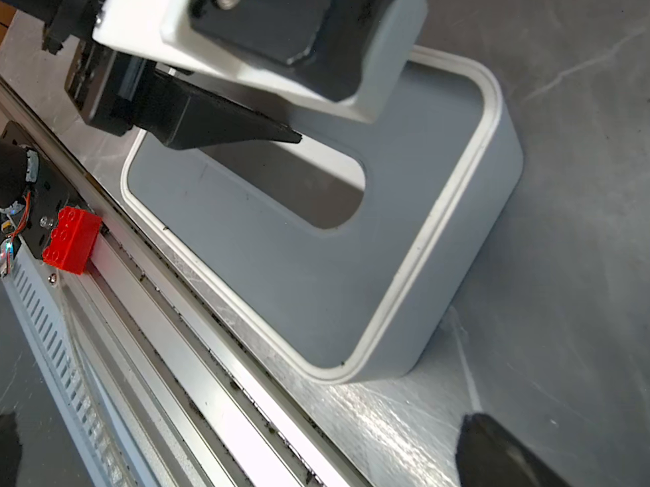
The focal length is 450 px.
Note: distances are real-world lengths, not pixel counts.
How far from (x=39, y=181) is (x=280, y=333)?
348 millimetres

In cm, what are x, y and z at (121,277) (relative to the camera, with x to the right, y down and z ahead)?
(-15.7, 2.5, 32.8)

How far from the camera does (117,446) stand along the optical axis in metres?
0.297

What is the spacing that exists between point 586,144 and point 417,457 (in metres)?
0.142

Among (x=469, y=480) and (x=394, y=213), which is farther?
(x=394, y=213)

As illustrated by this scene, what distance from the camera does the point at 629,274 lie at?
19.3 cm

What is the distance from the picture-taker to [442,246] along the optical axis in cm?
17.8

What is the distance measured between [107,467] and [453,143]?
28.9 centimetres

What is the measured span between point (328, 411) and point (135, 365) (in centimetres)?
15.0

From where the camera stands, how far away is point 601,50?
207 millimetres

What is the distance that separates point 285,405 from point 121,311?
15.3 centimetres

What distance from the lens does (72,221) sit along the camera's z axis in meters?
0.339

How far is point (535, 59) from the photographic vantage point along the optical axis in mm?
218

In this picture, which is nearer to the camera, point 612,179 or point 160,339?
point 612,179

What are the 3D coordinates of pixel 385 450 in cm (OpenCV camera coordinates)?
(2.4, 8.5, 22.1)

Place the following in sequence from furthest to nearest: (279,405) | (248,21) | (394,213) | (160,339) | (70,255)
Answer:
1. (70,255)
2. (160,339)
3. (279,405)
4. (394,213)
5. (248,21)

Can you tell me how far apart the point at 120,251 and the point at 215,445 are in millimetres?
163

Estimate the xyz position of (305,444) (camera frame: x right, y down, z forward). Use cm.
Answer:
(-1.2, 9.3, 24.0)

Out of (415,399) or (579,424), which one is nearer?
(579,424)

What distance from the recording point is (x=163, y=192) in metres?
0.231

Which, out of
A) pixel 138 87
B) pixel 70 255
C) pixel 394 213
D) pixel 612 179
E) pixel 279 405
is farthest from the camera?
pixel 70 255

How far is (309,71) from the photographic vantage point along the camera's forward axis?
0.259 feet

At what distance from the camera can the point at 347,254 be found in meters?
0.181
